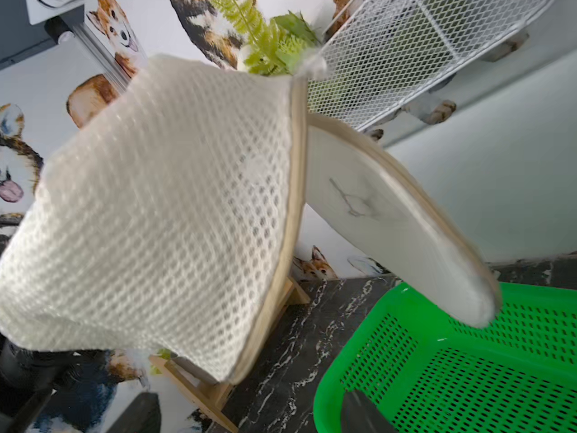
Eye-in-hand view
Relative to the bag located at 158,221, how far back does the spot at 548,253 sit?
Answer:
Roughly 427 mm farther from the camera.
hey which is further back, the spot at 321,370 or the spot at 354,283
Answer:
The spot at 354,283 is further away.
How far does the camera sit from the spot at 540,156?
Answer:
Somewhere near 462 mm.
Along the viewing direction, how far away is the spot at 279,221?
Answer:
Estimated at 116 mm.
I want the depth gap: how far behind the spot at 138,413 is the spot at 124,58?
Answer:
It's 720 mm deeper.
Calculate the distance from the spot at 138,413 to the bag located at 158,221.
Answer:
59 mm
